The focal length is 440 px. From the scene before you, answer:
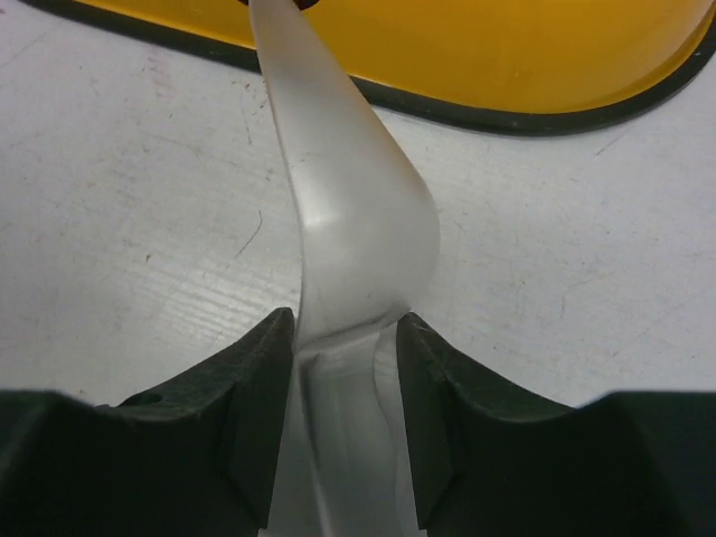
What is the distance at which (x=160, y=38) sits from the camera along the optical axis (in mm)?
185

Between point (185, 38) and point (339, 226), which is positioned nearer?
point (339, 226)

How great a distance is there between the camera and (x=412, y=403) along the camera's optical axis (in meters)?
0.099

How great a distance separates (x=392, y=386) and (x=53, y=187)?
146 millimetres

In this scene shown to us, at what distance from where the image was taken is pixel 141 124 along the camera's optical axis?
17.5cm

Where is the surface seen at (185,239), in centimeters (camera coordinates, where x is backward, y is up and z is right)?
(-16.1, 1.0, -6.2)

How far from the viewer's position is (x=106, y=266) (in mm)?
158

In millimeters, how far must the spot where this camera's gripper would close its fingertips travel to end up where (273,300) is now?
28

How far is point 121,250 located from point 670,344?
200 mm

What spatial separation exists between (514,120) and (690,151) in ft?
0.241

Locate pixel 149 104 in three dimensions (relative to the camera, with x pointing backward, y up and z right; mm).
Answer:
(-177, 66, -84)

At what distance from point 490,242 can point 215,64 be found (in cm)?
13.4

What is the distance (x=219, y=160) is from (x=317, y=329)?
77 mm

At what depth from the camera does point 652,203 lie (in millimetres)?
170

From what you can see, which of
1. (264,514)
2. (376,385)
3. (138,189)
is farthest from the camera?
(138,189)

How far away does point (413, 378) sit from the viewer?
0.318ft

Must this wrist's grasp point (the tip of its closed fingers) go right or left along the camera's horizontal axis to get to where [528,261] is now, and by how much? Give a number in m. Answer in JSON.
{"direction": "right", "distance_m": 0.067}

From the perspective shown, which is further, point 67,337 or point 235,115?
point 235,115

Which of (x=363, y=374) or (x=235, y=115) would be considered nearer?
(x=363, y=374)

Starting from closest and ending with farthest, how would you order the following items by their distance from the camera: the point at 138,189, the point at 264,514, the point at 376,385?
1. the point at 264,514
2. the point at 376,385
3. the point at 138,189

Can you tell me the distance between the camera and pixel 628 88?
0.590 ft

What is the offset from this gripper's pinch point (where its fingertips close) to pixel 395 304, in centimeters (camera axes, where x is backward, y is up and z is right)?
(-0.3, 0.6, 1.7)

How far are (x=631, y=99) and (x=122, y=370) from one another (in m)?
0.222

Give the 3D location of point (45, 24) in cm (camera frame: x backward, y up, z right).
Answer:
(-18.8, 10.5, -13.4)

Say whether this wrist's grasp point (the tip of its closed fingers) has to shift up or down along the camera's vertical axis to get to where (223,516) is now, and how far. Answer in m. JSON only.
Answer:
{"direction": "down", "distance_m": 0.020}

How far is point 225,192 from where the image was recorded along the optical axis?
0.167m

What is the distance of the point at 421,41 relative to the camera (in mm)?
164
